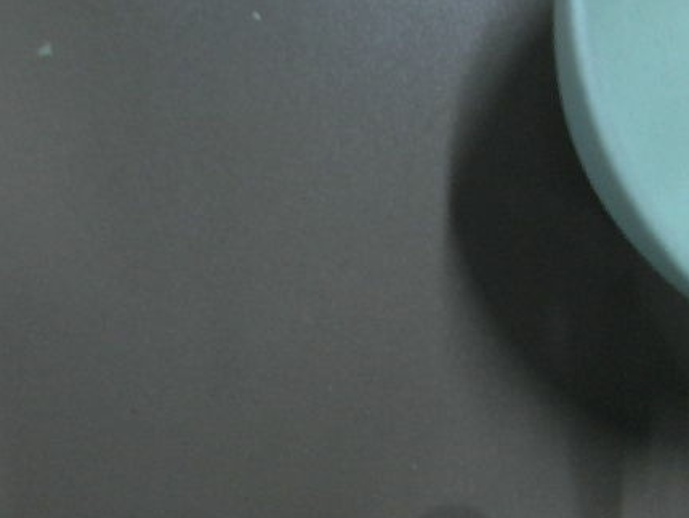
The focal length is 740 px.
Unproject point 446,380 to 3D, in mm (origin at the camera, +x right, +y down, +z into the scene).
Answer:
(24, 28, 170)

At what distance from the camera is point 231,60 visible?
170mm

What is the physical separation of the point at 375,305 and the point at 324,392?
2.3cm

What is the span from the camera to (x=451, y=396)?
0.556 ft

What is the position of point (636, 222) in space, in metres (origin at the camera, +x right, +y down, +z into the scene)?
(0.047, -0.006, 0.116)

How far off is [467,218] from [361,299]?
3.1 centimetres

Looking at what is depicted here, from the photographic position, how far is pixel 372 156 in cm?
17.0

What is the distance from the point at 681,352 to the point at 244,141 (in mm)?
113

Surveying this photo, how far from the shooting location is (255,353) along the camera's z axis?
16.9 centimetres

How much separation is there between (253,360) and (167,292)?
2.5 cm

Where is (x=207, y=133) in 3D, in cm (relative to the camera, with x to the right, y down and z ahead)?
(-3.1, -2.8, 16.9)

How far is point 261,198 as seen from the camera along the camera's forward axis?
0.17m

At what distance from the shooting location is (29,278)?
16.8 centimetres

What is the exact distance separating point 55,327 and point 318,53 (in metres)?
0.09

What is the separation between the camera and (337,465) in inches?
6.65

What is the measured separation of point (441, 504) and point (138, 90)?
0.12 m

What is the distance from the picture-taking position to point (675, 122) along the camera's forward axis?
16.4 centimetres

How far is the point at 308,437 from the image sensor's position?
0.17 m
